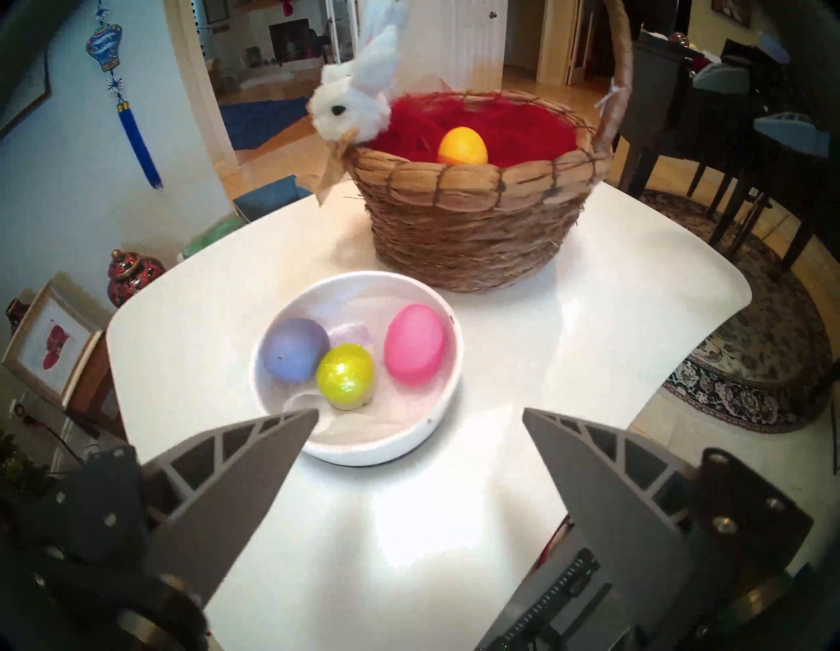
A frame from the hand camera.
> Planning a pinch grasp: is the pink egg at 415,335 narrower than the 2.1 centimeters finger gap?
no
